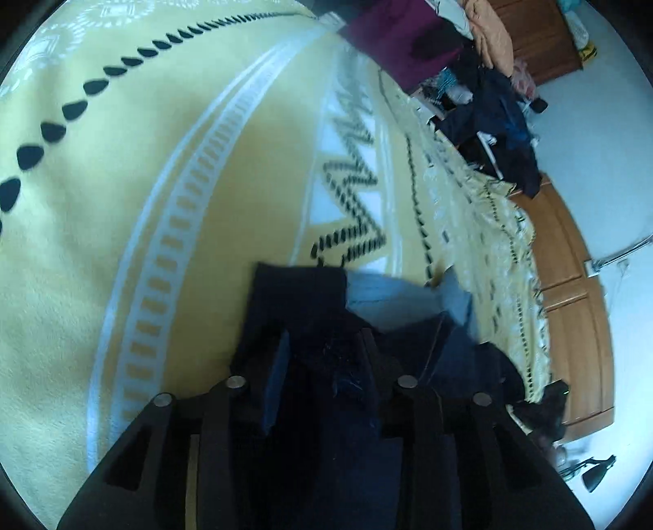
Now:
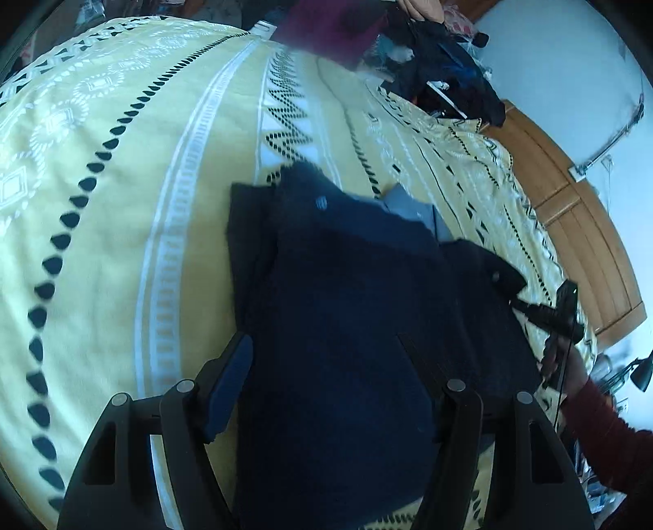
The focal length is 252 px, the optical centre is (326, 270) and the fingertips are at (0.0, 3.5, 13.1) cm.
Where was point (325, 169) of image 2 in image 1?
[388, 235]
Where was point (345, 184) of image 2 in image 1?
[405, 263]
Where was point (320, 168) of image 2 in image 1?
[383, 234]
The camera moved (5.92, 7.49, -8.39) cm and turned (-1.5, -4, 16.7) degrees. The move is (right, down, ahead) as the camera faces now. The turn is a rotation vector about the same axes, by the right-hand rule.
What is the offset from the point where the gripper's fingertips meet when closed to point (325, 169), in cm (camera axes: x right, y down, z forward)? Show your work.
Same point in image 1: (388, 235)
Lens distortion: small
Without the rotation = (388, 235) rotated by (1.5, 4, -16.7) degrees = (393, 208)
Disparity in x = 393 - 325 = 68 px
Pixels from centre = 393 - 326 = 67 px
Depth = (focal length * move right - pixels from centre * move ahead) / disparity = (252 * 5.92 - 67 * (-8.39)) / 68 = (1491.84 - (-562.13)) / 68 = 2053.97 / 68 = 30.2 cm
Right of the camera ~ 0.0 cm
Down from the camera ~ -12.8 cm
Offset = (right, down, depth) - fingertips = (0.0, -12.8, 30.2) - (0.0, 3.5, 13.1) = (0.0, -16.3, 17.1) cm
Between the fingers? no
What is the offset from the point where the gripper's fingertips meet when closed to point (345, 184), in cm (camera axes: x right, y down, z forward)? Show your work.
Same point in image 1: (405, 263)
Lens distortion: small
Without the rotation = (405, 263) rotated by (1.5, 4, -16.7) degrees = (418, 231)
Disparity in x = 418 - 345 = 73 px
Pixels from centre = 418 - 326 = 92 px
Depth = (focal length * move right - pixels from centre * move ahead) / disparity = (252 * 5.92 - 92 * (-8.39)) / 73 = (1491.84 - (-771.88)) / 73 = 2263.72 / 73 = 31.0 cm
Right of the camera ~ 2.5 cm
Down from the camera ~ -11.1 cm
Offset = (right, down, depth) - fingertips = (2.5, -11.1, 31.0) - (0.0, 3.5, 13.1) = (2.5, -14.6, 17.9) cm
Between the fingers? no
